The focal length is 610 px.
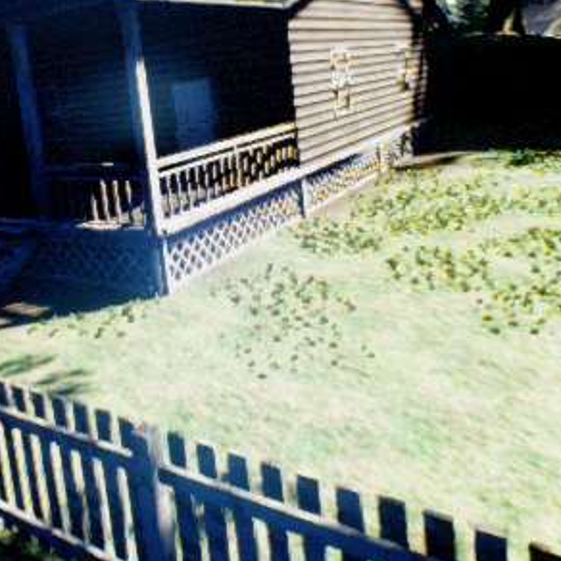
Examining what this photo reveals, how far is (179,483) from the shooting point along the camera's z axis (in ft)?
11.7

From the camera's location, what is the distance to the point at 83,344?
7.94 m

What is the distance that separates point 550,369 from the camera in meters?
6.83

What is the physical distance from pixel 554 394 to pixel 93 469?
4.33m

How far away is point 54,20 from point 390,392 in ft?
25.1

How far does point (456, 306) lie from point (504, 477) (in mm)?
3407

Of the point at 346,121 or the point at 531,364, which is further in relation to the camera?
the point at 346,121

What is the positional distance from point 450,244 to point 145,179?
17.3 ft

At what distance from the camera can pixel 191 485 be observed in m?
3.53

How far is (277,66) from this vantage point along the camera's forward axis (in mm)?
12609

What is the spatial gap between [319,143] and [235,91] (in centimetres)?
226

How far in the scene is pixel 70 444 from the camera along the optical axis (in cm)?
397

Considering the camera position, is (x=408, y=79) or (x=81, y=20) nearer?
(x=81, y=20)

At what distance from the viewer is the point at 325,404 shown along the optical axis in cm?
636

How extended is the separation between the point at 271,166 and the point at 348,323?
5.05 meters

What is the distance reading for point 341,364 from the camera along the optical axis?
7.12m

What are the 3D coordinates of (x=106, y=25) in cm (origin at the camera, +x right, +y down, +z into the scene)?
(-339, -501, 1111)

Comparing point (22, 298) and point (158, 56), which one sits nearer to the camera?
point (22, 298)

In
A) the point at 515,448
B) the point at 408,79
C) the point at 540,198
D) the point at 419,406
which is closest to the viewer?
the point at 515,448

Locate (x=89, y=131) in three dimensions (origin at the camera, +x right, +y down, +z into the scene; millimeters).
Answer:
(-5133, -4006, 15590)

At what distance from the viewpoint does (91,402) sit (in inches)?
258

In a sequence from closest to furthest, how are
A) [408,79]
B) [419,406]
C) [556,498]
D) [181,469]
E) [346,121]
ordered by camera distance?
[181,469], [556,498], [419,406], [346,121], [408,79]

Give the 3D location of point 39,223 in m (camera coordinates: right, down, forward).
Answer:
(-4.17, -0.97, 10.13)
